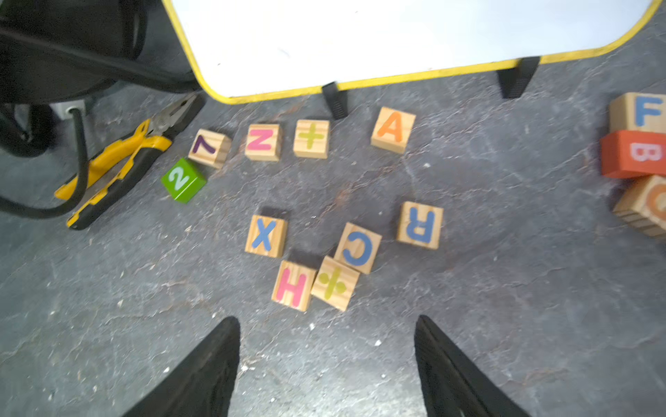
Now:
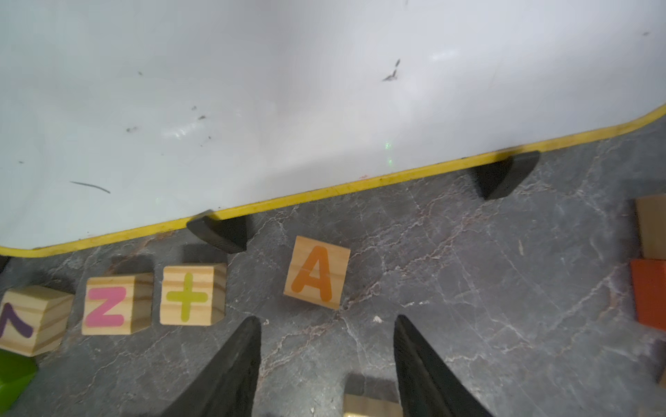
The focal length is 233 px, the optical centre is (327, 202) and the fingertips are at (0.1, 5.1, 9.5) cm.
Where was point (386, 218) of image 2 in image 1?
[437, 108]
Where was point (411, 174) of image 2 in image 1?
[459, 70]
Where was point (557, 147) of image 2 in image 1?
[553, 61]
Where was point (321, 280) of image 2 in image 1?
[396, 130]
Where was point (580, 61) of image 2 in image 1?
out of view
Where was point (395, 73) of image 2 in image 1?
out of view
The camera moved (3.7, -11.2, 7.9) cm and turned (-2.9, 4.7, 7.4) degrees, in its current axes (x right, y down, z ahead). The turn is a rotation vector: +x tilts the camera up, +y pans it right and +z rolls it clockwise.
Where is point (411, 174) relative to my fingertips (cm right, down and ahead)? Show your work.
Same point in image 1: (459, 70)
Lens distortion: small, but non-square pixels can throw off triangulation
Estimated depth ≈ 11.8 cm
Right of the camera = (x - centre x) · depth / focal length = (411 - 327) · 11.8 / 233 = 4.3 cm
Down from the camera = (y - centre y) · depth / focal length = (174 - 202) · 11.8 / 233 = -1.4 cm
Offset = (right, down, depth) - fingertips = (4.3, -1.4, 11.8) - (0.1, 5.1, 9.5) = (4.2, -6.5, 2.3) cm
If I closed now, would that point be between the fingertips? no
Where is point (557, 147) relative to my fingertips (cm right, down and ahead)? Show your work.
Same point in image 1: (553, 61)
Lens distortion: small, but non-square pixels can throw off triangulation
Estimated depth ≈ 11.7 cm
Right of the camera ≈ 11.6 cm
Down from the camera ≈ -2.6 cm
Offset = (right, down, depth) - fingertips = (11.6, -2.6, 11.7) - (0.1, 5.1, 9.5) = (11.5, -7.7, 2.2) cm
If I closed now, would that point be between the fingertips? no
